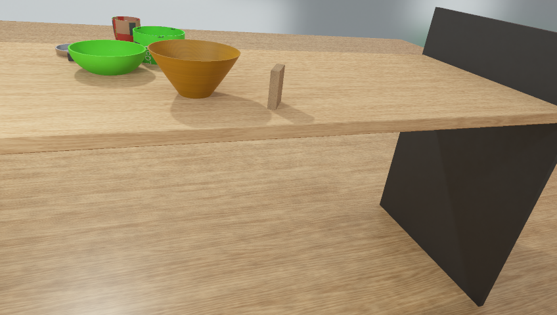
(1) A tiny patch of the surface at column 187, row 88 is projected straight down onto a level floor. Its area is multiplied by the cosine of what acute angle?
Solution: 56°.
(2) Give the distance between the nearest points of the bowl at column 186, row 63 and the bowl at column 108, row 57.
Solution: 8 centimeters.
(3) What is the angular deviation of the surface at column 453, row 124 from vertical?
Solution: 0°.
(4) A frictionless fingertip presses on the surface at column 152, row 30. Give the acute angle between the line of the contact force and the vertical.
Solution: 89°.
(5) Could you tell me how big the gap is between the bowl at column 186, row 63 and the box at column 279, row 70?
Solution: 7 centimeters.
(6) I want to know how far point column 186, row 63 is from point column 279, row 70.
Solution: 18 centimeters.
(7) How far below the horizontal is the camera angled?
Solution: 28°.
